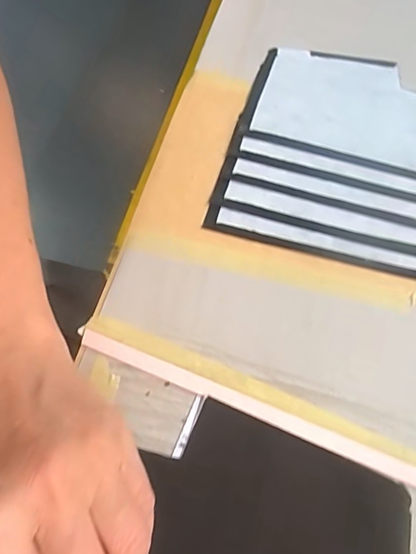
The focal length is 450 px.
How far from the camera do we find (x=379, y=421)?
0.877 feet

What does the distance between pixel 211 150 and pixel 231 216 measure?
0.067 meters

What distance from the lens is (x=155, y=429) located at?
0.859ft

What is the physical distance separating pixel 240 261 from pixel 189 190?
0.231 feet

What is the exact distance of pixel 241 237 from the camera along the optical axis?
0.322 m

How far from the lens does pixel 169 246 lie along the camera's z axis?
317 mm

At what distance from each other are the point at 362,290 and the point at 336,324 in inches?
1.31

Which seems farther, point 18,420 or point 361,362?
point 361,362

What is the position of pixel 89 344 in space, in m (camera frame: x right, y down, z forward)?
(-0.073, 0.041, 0.280)

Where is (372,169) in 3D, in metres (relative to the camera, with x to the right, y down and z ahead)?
(0.130, -0.086, 0.348)

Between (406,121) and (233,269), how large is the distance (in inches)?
7.94

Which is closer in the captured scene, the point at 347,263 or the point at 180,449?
the point at 180,449

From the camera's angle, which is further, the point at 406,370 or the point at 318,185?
the point at 318,185

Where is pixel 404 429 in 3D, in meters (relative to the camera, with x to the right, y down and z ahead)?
(0.116, 0.089, 0.266)

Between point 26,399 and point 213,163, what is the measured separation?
0.222 metres

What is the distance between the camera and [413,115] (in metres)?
0.373

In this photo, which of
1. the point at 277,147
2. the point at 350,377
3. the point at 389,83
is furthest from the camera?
the point at 389,83

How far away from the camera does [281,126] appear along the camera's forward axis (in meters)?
0.363

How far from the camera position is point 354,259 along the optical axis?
0.316 metres

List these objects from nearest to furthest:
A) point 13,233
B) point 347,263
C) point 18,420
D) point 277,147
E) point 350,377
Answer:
point 18,420, point 13,233, point 350,377, point 347,263, point 277,147

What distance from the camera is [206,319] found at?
294mm

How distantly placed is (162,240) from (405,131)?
0.220 metres

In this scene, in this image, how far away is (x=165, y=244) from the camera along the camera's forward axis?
12.52 inches
